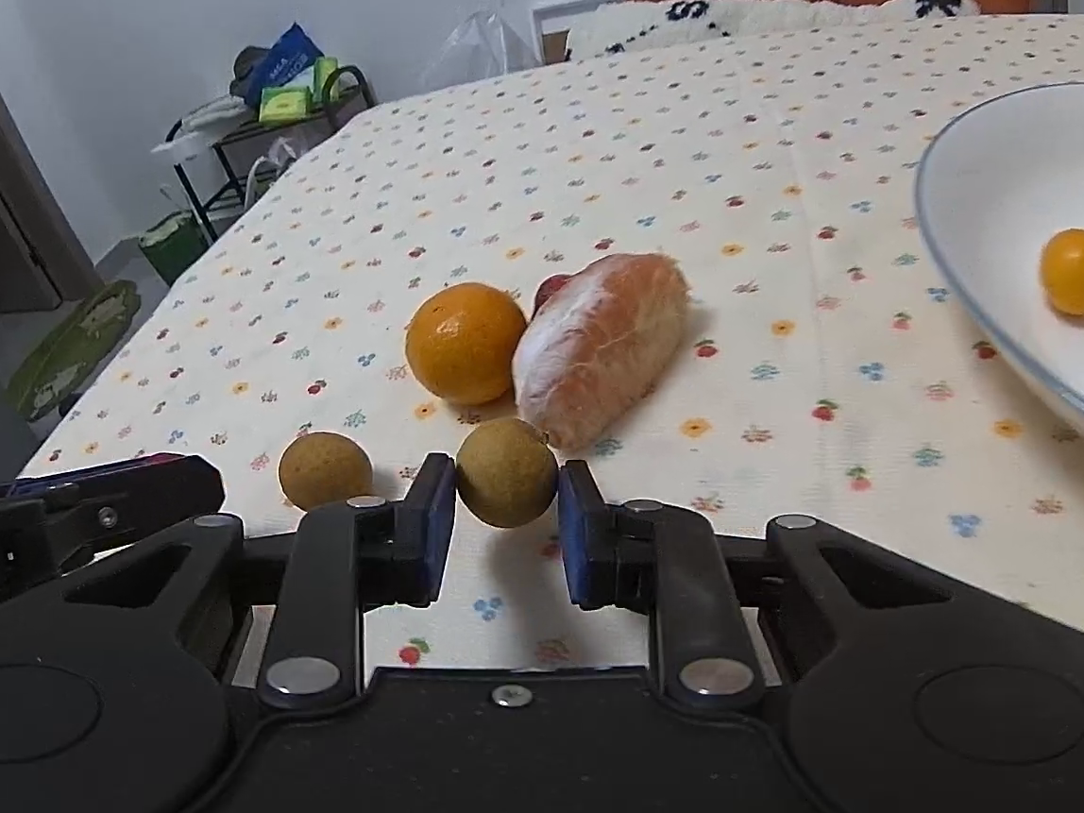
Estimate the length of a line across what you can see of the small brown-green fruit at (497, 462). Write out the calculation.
True span ≈ 2.2 cm
Endpoints: (475, 428), (534, 519)
Span in pixels = √((534 - 475)² + (519 - 428)²) = 108 px
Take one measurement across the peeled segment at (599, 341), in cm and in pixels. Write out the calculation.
True span ≈ 4.0 cm
Endpoints: (553, 295), (648, 389)
Span in pixels = √((648 - 553)² + (389 - 295)²) = 134 px
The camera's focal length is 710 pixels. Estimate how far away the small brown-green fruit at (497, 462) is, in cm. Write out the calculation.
Depth = focal length · true span / span in pixels = 710 · 2.2 / 108 = 14.5 cm
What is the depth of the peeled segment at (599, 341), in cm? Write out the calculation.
Depth = focal length · true span / span in pixels = 710 · 4.0 / 134 = 21.2 cm
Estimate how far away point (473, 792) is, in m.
0.043
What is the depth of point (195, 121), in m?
1.828
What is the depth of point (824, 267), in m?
0.232
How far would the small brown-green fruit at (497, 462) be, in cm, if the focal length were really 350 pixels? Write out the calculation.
Depth = focal length · true span / span in pixels = 350 · 2.2 / 108 = 7.1 cm
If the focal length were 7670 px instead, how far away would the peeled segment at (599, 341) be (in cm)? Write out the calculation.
Depth = focal length · true span / span in pixels = 7670 · 4.0 / 134 = 229.0 cm
